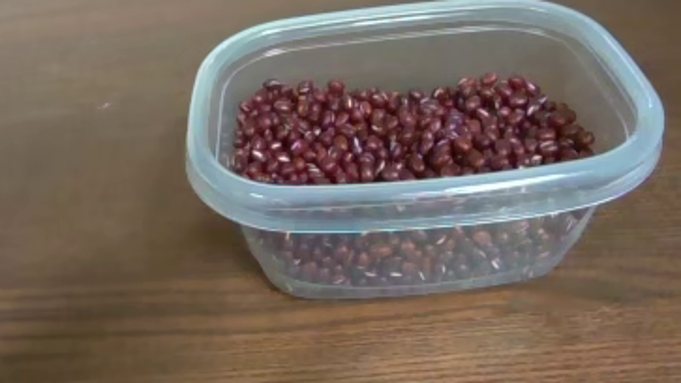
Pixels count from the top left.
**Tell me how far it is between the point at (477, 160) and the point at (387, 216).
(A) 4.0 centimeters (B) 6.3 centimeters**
(B) 6.3 centimeters

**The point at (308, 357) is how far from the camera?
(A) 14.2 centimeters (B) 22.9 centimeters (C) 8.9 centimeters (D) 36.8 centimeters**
(B) 22.9 centimeters

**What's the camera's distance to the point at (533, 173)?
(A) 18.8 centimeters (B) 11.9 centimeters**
(A) 18.8 centimeters

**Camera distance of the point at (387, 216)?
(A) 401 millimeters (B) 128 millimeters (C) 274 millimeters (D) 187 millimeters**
(D) 187 millimeters

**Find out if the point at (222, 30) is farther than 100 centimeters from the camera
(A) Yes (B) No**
(B) No

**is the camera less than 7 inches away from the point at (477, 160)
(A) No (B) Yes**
(A) No

